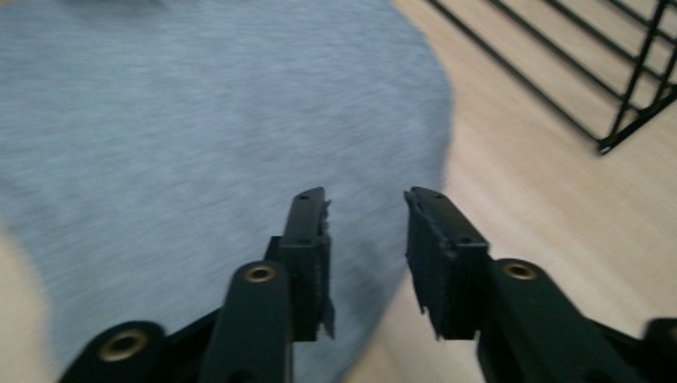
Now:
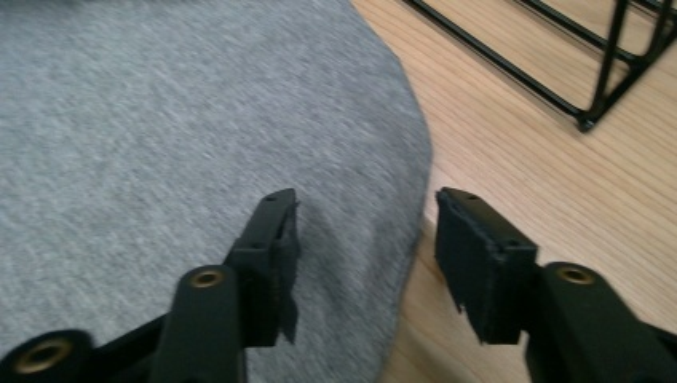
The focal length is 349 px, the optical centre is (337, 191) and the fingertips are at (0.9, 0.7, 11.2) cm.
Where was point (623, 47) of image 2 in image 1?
[634, 101]
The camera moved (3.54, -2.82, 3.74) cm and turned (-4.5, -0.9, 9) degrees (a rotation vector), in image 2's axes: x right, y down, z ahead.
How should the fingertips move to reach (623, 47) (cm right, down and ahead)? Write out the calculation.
In image 1: (634, 101)
Lens distortion: small
With the camera's turn undone = (634, 101) rotated by (4.5, 0.9, -9) degrees = (632, 21)
Disparity in y = 21 - 47 = -26 px
Pixels from centre = 21 - 191 = -170 px
Depth = (focal length * move down - pixels from centre * move ahead) / disparity = (349 * (-2.82) - (-170) * 3.74) / (-26) = (-984.18 - (-635.8)) / (-26) = -348.38 / (-26) = 13.4 cm
Right of the camera = (x - centre x) * depth / focal length = (623 - 337) * 13.4 / 349 = 11.0 cm
Down from the camera = (y - centre y) * depth / focal length = (47 - 191) * 13.4 / 349 = -5.5 cm
From the fingertips = (right, down, depth) - fingertips = (11.0, -5.5, 13.4) - (0.9, 0.7, 11.2) = (10.1, -6.2, 2.2) cm
If I closed now, would that point be between the fingertips? no
